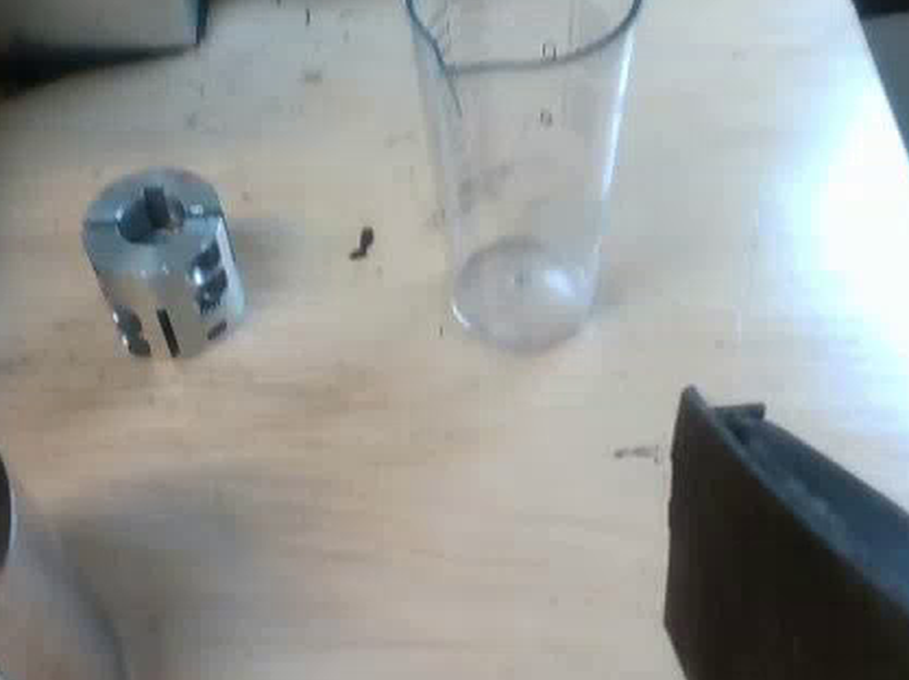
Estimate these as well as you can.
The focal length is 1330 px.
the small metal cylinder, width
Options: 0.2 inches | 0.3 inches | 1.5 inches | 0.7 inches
1.5 inches
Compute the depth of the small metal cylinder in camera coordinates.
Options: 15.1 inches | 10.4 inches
15.1 inches
